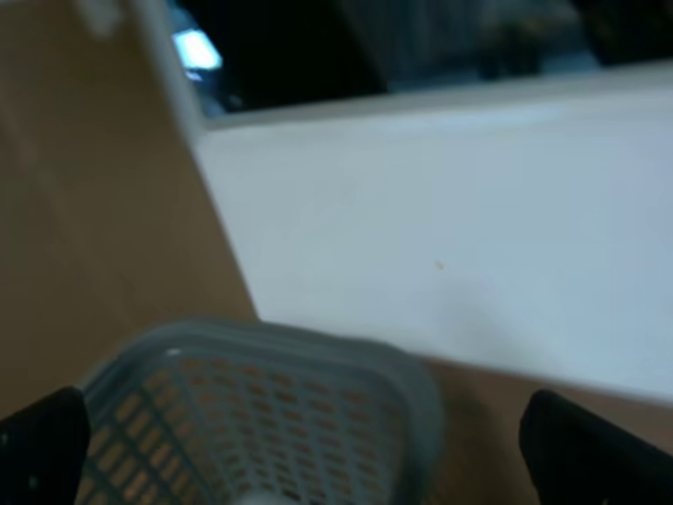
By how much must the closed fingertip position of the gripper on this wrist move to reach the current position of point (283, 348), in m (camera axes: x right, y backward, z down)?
(-0.034, -0.269, 0.043)

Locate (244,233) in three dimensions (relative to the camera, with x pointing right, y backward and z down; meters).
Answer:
(-0.147, -0.716, -0.030)

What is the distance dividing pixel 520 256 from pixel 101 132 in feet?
1.667

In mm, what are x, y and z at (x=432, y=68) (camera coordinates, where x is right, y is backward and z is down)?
(102, -495, -198)

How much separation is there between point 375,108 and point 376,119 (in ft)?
0.057

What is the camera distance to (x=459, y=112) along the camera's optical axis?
1.580ft

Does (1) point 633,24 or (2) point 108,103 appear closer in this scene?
(1) point 633,24

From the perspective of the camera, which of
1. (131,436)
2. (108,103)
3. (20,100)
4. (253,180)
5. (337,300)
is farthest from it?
(337,300)

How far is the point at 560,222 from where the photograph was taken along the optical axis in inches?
19.55

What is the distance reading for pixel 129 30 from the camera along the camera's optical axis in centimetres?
53.9

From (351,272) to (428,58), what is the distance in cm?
30.3

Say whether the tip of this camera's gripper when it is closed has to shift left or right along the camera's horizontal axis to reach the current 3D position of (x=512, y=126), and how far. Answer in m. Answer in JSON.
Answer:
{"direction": "right", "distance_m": 0.181}

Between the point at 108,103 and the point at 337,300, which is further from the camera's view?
the point at 337,300

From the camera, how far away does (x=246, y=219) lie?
0.698 metres

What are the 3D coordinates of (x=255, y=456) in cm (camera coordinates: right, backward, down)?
(-8.8, -48.9, 22.2)

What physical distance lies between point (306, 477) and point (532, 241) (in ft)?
1.153

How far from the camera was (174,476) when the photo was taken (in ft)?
1.485

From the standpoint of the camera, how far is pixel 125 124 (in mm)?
542

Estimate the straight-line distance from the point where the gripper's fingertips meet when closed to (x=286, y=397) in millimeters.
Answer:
322

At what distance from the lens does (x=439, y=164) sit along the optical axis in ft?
1.698

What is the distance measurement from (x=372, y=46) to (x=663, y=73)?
0.271m

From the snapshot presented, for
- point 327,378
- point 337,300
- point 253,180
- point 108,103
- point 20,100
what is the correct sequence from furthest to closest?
point 337,300, point 253,180, point 108,103, point 20,100, point 327,378

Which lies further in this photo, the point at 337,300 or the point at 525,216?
the point at 337,300

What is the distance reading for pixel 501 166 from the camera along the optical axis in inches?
19.30

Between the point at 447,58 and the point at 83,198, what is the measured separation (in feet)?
1.410

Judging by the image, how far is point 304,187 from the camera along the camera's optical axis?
2.018ft

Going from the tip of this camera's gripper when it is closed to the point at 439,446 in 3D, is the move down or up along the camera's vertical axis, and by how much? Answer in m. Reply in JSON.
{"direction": "down", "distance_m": 0.081}
